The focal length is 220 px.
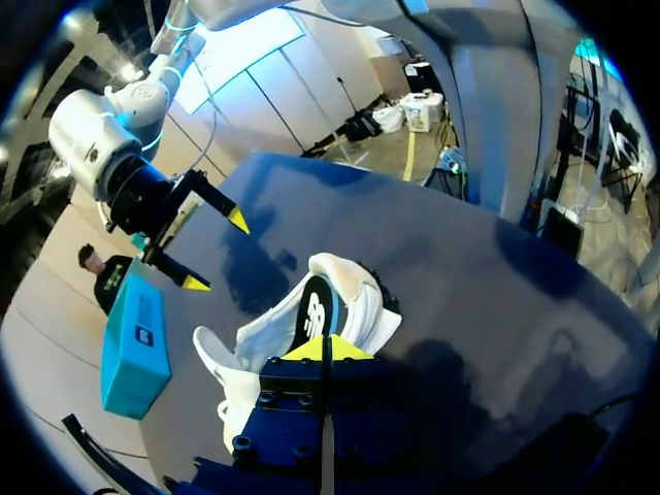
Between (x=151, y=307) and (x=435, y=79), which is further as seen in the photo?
(x=435, y=79)

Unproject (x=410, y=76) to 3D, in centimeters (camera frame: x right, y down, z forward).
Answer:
(87.8, -186.9, 162.7)

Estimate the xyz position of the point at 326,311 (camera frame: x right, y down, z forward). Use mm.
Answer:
(-2, 52, 187)

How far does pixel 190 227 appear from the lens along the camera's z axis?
30.29 inches

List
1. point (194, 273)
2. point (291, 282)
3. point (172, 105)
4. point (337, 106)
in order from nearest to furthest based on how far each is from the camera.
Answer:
point (194, 273)
point (291, 282)
point (172, 105)
point (337, 106)

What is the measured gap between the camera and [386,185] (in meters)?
0.375

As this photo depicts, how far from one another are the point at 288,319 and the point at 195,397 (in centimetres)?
31.3

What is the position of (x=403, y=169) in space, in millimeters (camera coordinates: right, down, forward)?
(584, -643, 1532)

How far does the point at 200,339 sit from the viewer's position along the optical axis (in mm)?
129

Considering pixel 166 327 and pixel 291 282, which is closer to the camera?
pixel 291 282

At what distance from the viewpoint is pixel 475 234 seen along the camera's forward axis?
0.809ft

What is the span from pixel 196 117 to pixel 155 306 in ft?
6.164

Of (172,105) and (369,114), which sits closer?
(172,105)

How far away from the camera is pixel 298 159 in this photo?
0.607 metres

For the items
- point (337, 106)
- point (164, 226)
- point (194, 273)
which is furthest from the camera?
point (337, 106)

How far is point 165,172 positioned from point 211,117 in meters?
0.723

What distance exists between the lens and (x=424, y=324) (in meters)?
0.224

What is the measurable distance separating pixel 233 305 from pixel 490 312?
16.33 inches

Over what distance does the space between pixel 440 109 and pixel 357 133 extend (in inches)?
36.31

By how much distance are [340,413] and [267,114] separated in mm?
2301

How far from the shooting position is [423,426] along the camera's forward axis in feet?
0.517

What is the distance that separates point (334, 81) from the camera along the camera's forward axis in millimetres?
1818

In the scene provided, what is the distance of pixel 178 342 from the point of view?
0.405 metres
